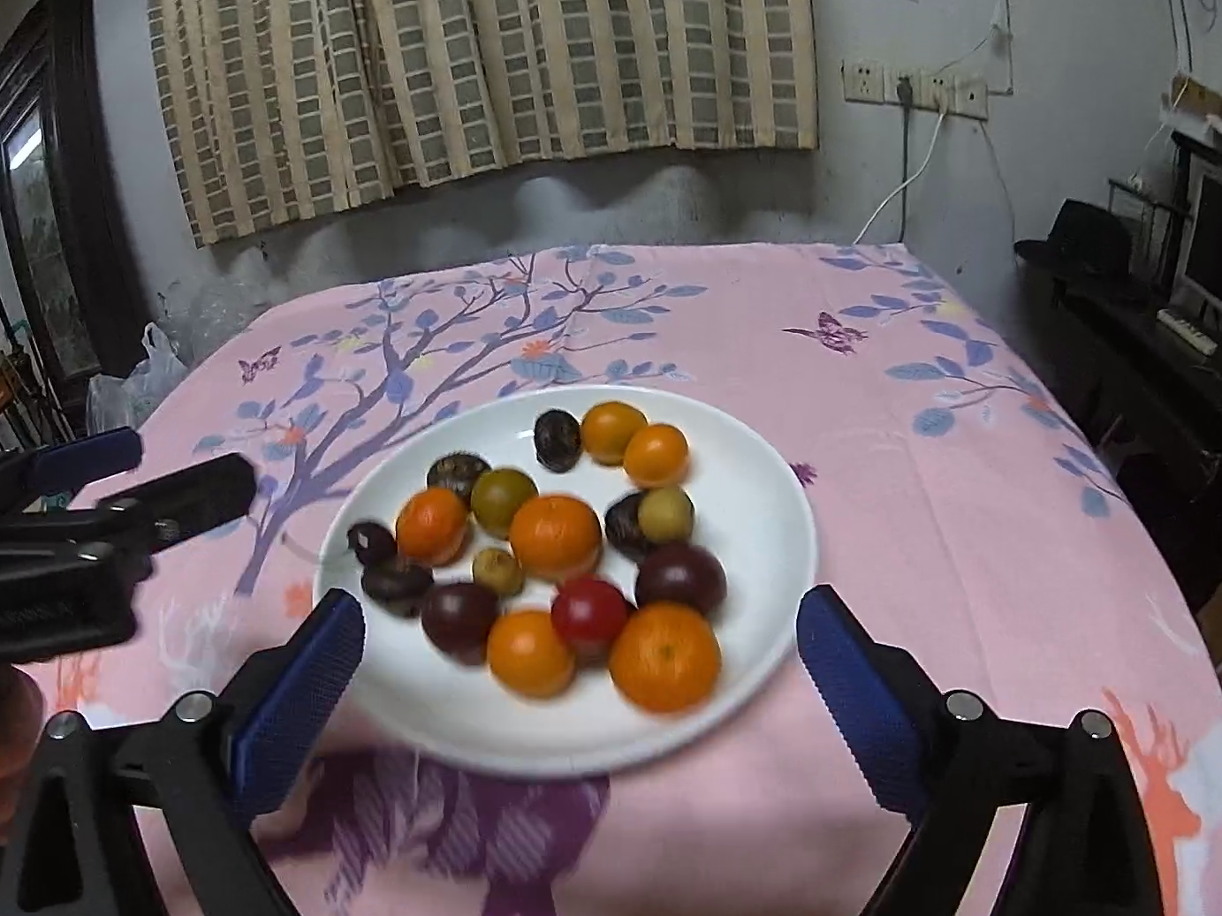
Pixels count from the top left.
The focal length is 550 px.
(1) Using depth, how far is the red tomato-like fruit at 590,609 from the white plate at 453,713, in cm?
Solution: 8.4 centimetres
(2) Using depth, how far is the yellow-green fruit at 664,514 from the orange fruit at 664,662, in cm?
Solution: 7.6 centimetres
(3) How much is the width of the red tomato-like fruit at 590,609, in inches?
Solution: 1.1 inches
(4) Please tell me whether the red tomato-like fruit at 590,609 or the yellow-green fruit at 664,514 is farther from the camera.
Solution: the yellow-green fruit
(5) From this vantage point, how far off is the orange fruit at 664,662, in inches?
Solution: 7.4 inches
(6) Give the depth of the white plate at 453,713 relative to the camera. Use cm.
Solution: 21.6 centimetres
